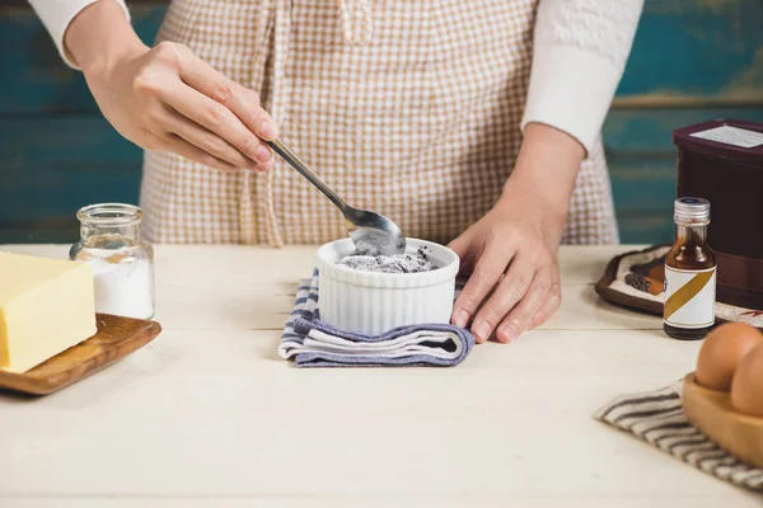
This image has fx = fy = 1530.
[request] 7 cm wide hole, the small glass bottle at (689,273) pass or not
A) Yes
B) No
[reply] A) Yes
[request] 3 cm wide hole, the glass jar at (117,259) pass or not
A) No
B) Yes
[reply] A) No
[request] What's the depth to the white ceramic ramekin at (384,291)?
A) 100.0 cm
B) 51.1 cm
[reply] A) 100.0 cm
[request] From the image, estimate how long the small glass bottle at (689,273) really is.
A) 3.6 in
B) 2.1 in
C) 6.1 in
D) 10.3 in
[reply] A) 3.6 in
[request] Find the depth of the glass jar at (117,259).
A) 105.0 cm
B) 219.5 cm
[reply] A) 105.0 cm
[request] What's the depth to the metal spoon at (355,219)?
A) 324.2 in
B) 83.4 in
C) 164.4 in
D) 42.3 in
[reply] D) 42.3 in
